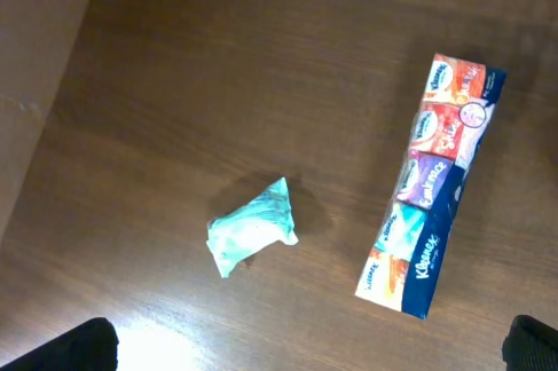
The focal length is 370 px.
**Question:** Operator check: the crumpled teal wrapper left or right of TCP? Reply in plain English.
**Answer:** To center on the crumpled teal wrapper, the arm must translate left.

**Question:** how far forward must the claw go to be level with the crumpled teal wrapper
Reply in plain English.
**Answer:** The axial distance from the jaws to the crumpled teal wrapper is 11.8 inches.

